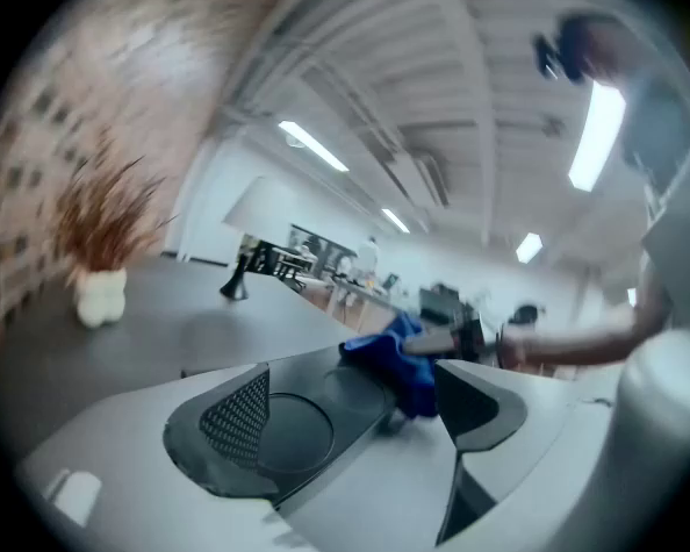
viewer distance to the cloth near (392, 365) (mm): 235
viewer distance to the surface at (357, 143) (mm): 2357
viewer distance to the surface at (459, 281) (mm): 3796
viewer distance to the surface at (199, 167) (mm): 2158
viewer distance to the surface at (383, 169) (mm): 2576
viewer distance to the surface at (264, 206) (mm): 446
